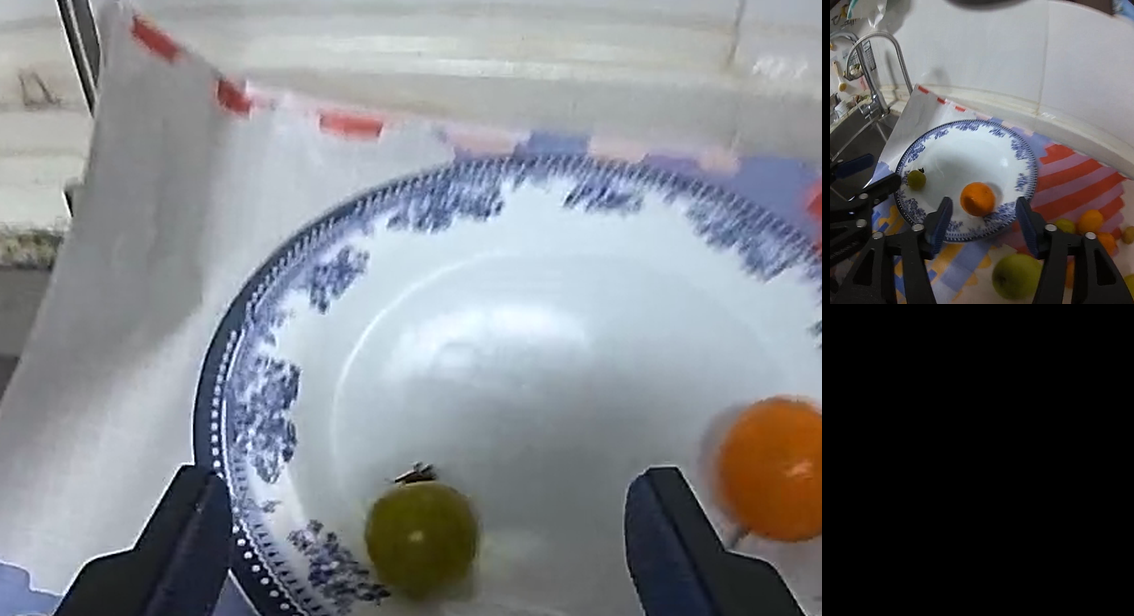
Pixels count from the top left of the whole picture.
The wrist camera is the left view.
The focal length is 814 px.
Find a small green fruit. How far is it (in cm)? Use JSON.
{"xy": [422, 538], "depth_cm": 18.9}
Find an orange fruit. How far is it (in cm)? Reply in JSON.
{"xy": [789, 469], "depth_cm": 18.5}
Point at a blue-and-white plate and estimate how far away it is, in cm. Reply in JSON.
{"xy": [307, 304], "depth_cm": 26.6}
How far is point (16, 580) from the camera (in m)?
0.213
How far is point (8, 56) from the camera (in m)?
0.339
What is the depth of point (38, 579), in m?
0.212
